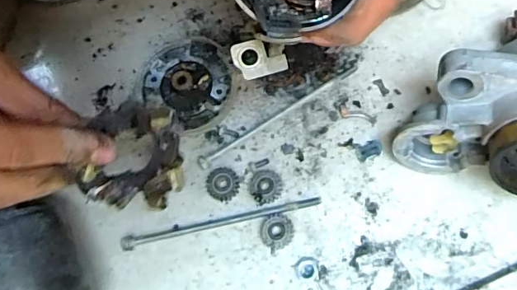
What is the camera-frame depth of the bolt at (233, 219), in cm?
29.3
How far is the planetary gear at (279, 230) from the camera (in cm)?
29.1
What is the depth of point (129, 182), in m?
0.23
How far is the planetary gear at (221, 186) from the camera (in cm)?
30.2
